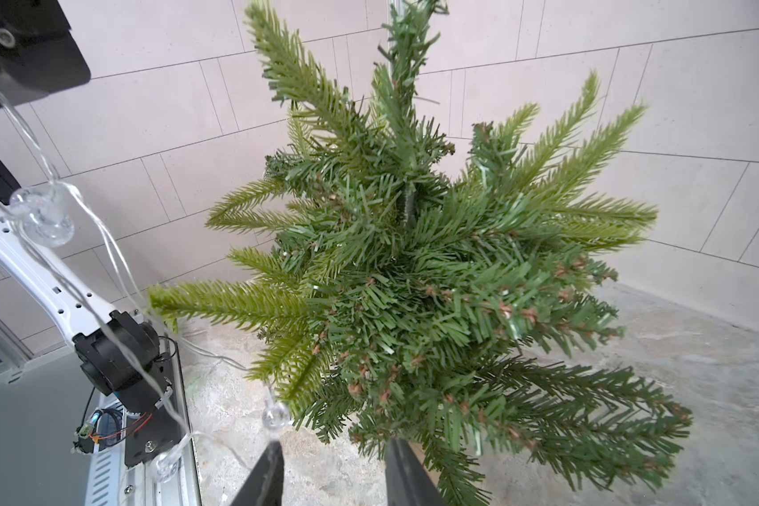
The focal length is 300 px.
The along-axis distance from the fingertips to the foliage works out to 0.083 m.
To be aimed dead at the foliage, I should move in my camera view up.
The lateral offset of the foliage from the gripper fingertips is 0.045 m right.
